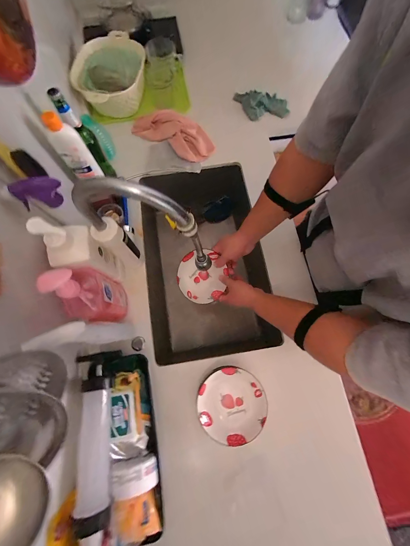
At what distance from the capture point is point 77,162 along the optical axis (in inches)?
20.75

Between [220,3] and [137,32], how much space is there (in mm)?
465

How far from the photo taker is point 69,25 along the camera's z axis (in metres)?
0.82

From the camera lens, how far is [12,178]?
37.5cm

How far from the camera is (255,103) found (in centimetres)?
76.5

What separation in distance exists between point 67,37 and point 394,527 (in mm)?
2661

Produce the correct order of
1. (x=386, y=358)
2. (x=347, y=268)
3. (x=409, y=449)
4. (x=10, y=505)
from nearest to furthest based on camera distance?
(x=10, y=505) → (x=386, y=358) → (x=347, y=268) → (x=409, y=449)

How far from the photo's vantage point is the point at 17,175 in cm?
38.5

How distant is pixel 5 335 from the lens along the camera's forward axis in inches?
12.50

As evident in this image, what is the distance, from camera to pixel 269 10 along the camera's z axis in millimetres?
1028

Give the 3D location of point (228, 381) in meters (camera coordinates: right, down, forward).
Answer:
(0.057, 0.261, 0.507)

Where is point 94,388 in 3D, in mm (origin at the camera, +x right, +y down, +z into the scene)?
(-231, 241, 442)

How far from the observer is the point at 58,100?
0.45 m

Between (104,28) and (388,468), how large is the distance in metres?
2.55

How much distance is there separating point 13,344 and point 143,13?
4.153 feet

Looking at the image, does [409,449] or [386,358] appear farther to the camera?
[409,449]

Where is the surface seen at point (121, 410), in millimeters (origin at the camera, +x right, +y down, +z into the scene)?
(-187, 309, 476)

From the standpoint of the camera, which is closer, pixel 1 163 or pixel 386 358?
pixel 386 358

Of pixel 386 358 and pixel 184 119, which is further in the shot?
pixel 184 119

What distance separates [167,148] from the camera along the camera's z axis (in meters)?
0.72

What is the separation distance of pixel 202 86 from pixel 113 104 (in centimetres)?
82.3

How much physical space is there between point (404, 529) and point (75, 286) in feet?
5.98

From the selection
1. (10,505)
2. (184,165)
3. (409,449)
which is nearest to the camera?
(10,505)
